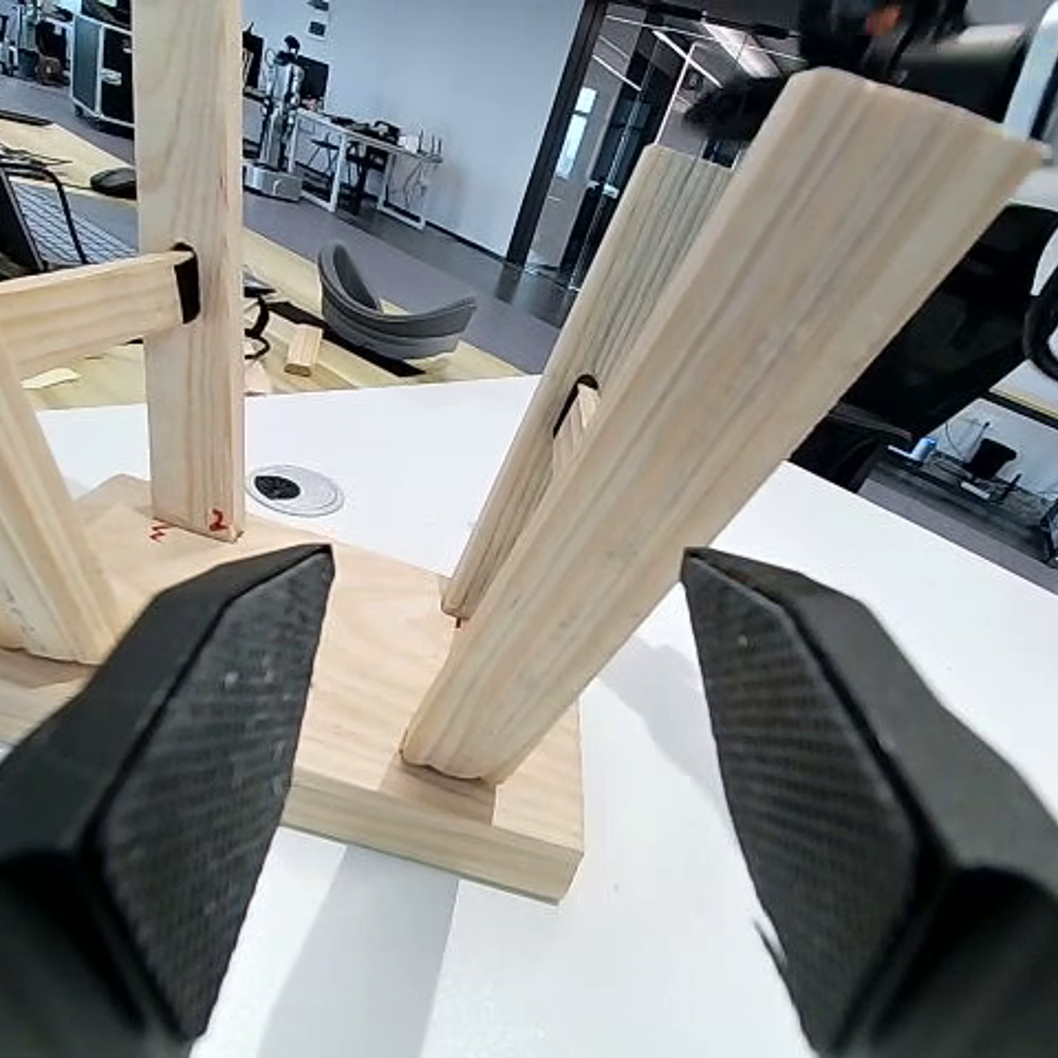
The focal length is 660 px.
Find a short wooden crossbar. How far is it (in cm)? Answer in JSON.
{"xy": [82, 311], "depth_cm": 19.3}
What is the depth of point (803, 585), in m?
0.077
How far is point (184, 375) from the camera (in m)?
0.259
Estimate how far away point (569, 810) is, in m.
0.232
